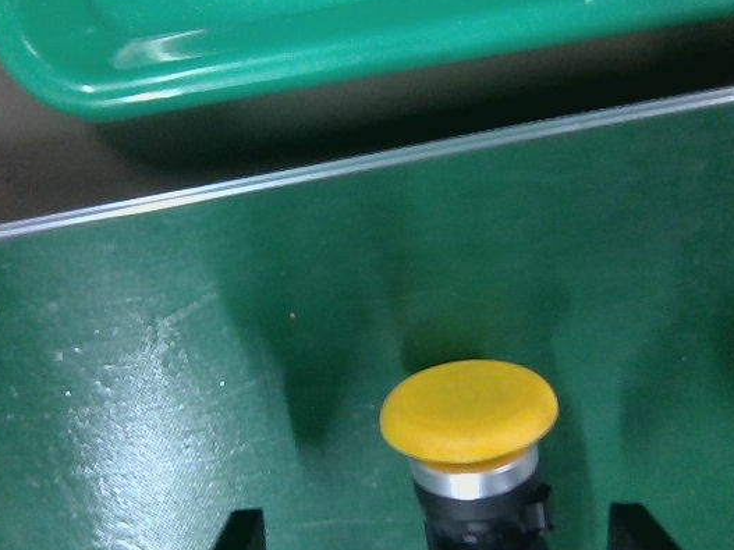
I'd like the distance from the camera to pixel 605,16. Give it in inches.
around 6.7 inches
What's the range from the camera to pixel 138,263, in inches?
around 5.8 inches
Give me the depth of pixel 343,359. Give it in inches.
around 6.1 inches
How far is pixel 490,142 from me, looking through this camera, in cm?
around 14.3 centimetres
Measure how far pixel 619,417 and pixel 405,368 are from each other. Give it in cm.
around 5.6 centimetres
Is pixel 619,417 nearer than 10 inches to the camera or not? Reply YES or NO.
YES
